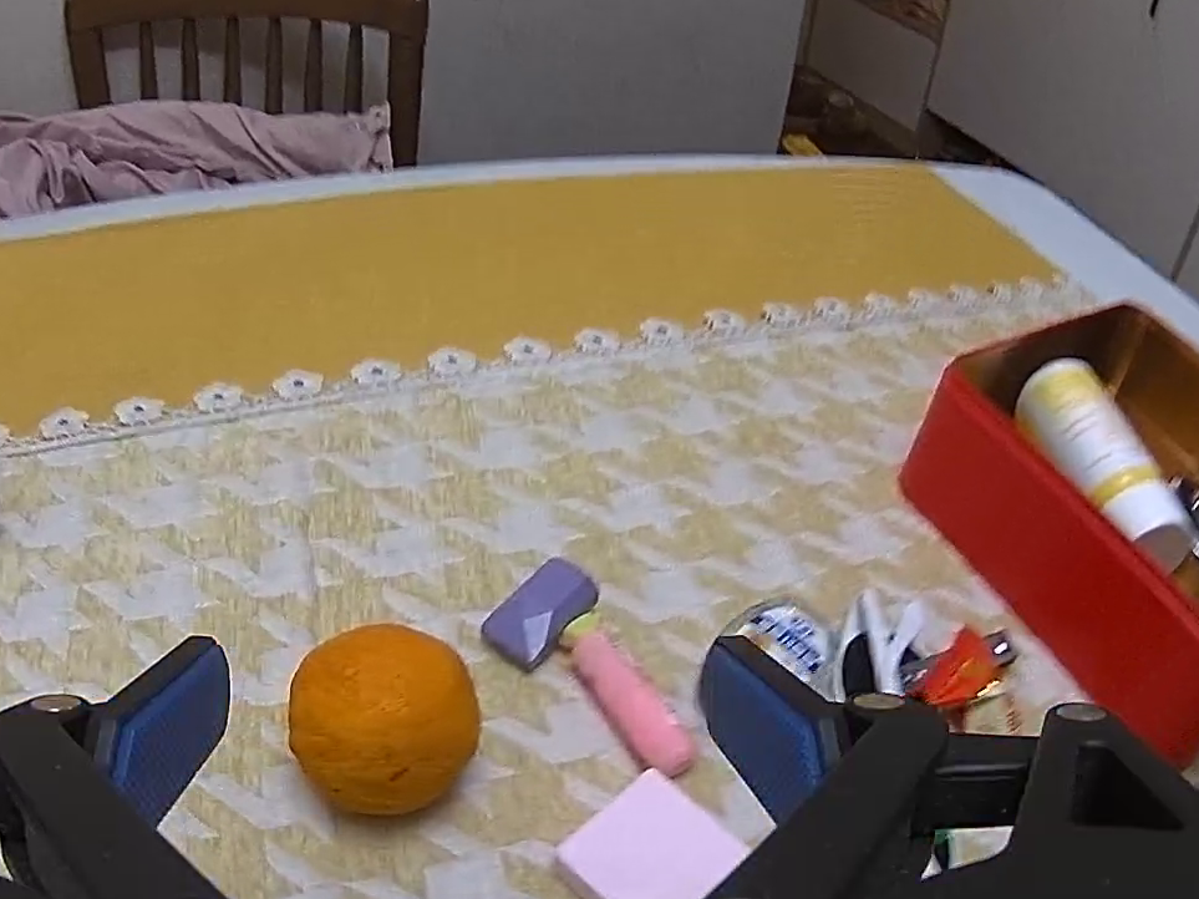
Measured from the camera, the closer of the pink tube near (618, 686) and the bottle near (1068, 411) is the pink tube.
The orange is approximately 5 cm in width.
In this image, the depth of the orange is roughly 23 cm.
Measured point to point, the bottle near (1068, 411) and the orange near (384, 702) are 31 cm apart.
